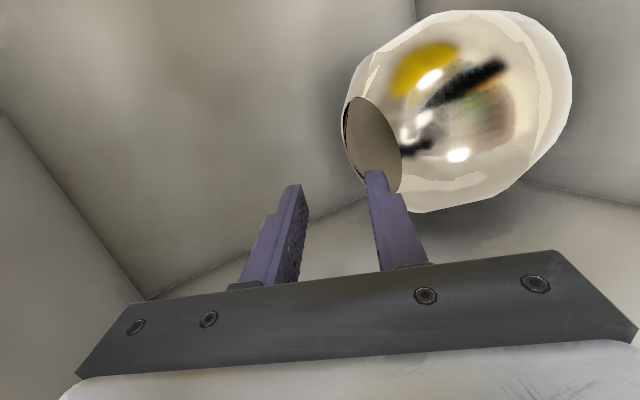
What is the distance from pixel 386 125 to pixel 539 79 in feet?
0.47

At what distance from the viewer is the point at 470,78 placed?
14.7 centimetres

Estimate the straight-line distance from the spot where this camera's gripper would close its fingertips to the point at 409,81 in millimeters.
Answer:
78

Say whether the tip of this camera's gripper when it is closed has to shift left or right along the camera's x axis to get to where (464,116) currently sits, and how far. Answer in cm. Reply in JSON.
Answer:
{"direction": "right", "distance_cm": 7.1}

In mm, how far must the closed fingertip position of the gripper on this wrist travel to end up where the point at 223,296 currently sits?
94

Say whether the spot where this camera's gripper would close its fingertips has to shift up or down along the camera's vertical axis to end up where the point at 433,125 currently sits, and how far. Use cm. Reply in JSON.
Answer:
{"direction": "up", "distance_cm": 3.8}

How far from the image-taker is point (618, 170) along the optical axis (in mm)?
190

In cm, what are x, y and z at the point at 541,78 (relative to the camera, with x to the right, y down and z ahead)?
(12.6, -6.9, 15.2)

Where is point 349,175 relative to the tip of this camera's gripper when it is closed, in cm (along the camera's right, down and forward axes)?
(2.6, -2.4, 15.9)

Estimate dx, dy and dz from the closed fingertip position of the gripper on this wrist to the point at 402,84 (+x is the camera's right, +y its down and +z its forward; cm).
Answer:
(4.0, -6.4, 0.5)

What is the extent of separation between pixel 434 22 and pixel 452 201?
0.384ft

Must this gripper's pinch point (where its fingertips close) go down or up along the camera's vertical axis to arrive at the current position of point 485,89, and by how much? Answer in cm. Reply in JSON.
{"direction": "up", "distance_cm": 5.7}

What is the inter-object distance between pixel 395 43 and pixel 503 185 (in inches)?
4.74

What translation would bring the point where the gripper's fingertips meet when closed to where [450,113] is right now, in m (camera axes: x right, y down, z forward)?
(0.063, -0.043, -0.006)

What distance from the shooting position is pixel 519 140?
157 millimetres

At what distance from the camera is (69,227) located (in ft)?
0.66

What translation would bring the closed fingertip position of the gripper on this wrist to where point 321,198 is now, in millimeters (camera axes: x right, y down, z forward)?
(-7, 3, 153)

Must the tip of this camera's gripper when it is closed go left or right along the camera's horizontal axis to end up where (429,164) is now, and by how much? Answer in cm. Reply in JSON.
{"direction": "right", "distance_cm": 5.8}

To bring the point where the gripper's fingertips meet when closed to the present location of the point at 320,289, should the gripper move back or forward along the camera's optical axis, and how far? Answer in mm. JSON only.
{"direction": "back", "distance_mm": 88}

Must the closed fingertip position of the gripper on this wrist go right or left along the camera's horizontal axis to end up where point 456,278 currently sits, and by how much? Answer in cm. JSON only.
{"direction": "right", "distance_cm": 2.1}
